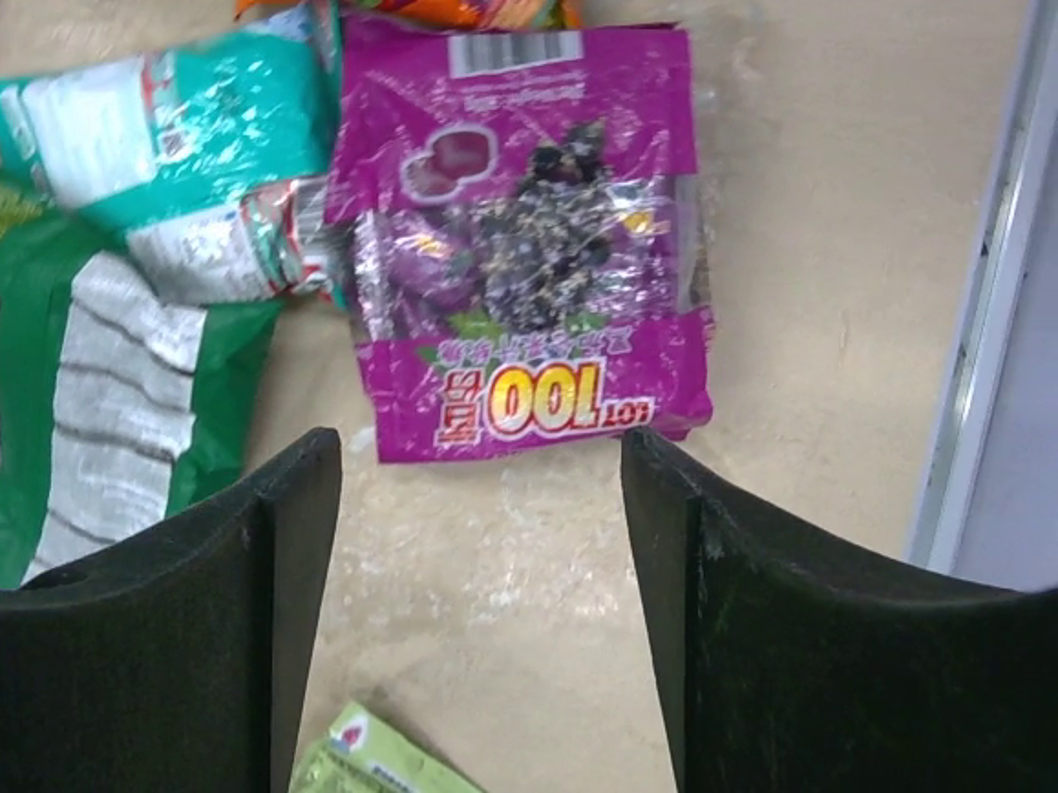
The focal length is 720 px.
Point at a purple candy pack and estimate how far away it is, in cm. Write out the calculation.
Pixel: (512, 170)
Endpoints: (499, 35), (534, 446)
Apparent size = sqrt((534 - 499)^2 + (446 - 35)^2) = 412 px
Real size ≈ 15.1 cm
Depth = focal length * real size / apparent size = 720 * 15.1 / 412 = 26.4 cm
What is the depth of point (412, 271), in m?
0.273
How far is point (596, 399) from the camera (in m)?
0.265
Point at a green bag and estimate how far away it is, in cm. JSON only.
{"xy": [68, 410], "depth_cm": 30.1}
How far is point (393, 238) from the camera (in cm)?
27.3
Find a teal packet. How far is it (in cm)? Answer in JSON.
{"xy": [190, 148], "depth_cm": 29.1}
